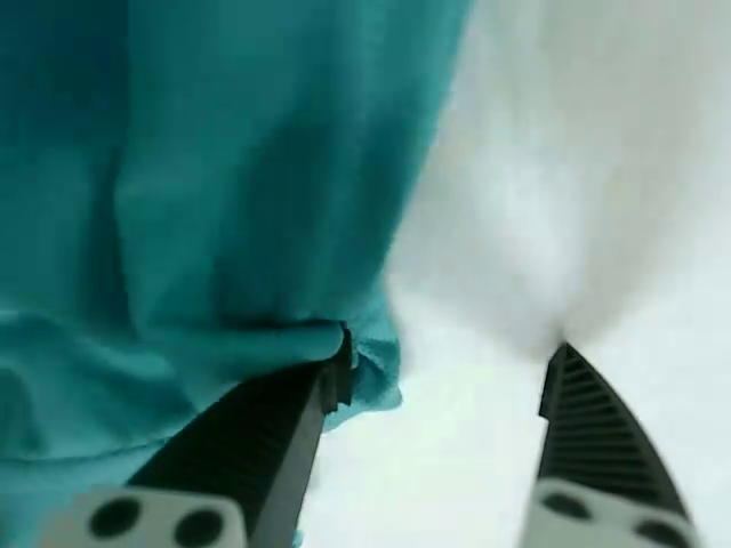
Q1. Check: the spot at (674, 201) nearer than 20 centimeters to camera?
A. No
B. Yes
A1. B

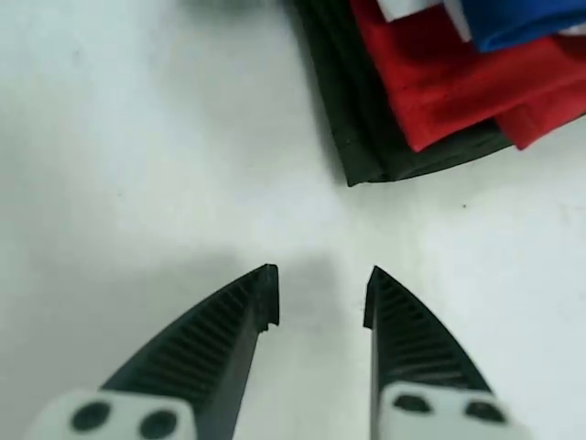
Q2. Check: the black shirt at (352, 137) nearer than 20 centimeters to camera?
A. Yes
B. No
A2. A

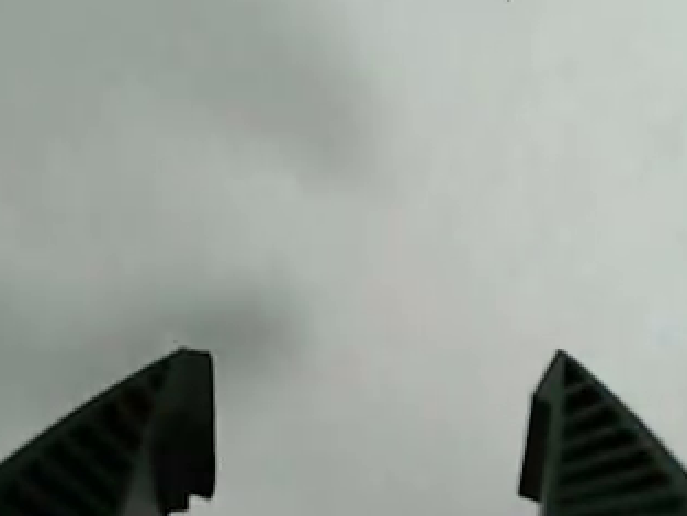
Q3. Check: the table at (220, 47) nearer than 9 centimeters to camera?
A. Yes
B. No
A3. B

